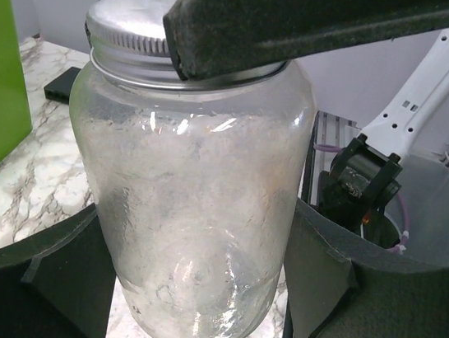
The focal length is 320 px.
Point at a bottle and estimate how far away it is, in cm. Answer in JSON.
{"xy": [194, 163], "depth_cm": 7.4}
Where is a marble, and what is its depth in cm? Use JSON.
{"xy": [37, 188], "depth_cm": 46.5}
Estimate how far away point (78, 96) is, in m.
0.080
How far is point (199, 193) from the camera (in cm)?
8.0
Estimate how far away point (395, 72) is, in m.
0.654
